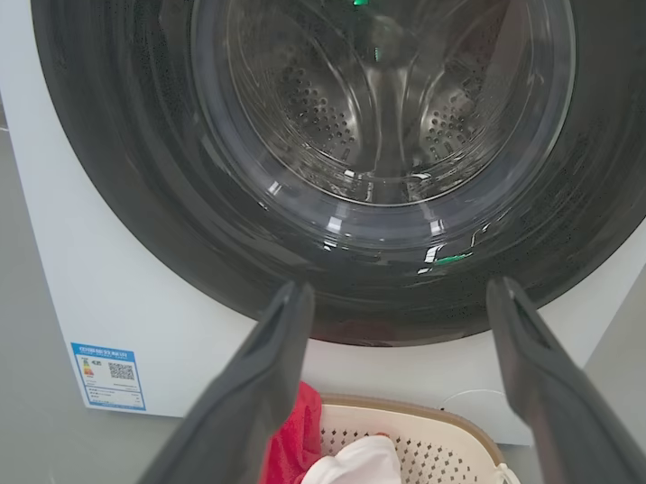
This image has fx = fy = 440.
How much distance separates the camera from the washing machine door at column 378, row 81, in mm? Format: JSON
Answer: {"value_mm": 384}
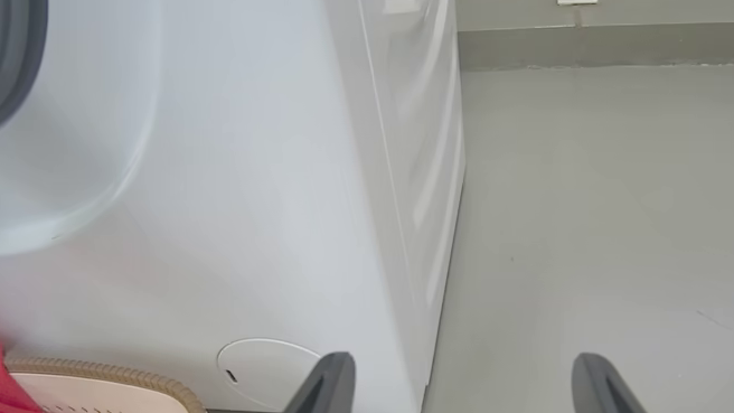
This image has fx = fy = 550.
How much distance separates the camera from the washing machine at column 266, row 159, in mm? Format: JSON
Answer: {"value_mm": 328}
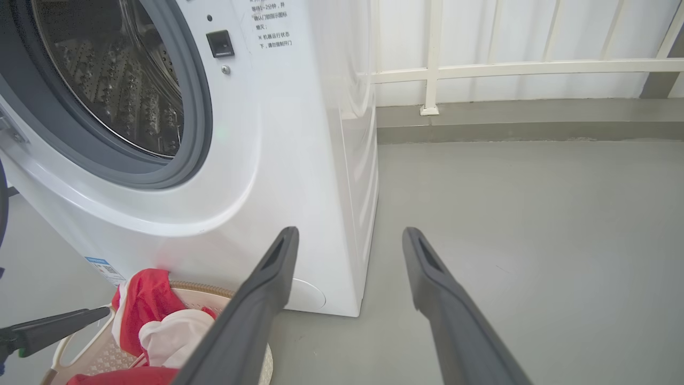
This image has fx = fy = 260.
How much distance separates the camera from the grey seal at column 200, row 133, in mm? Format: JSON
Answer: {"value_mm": 313}
